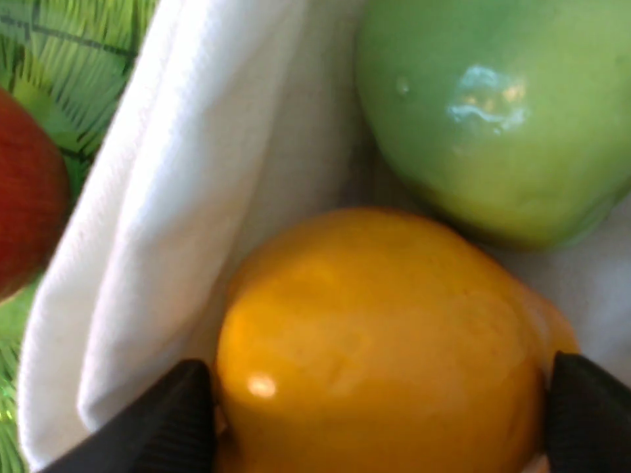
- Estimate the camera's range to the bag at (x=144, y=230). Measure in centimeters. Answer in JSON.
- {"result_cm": 9.4}
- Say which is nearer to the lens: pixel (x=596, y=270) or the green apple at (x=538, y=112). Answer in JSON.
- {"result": "green apple at (x=538, y=112)"}
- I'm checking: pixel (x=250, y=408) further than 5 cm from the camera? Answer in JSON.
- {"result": true}
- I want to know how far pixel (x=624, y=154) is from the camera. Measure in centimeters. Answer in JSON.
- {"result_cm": 9.2}
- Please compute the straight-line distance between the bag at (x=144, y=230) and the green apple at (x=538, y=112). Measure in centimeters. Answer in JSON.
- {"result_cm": 6.4}
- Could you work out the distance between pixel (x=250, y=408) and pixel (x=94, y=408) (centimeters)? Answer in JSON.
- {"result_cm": 2.6}
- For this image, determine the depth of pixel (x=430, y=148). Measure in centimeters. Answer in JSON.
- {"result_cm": 10.4}
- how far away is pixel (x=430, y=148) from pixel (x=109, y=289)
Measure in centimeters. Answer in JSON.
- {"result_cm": 5.9}
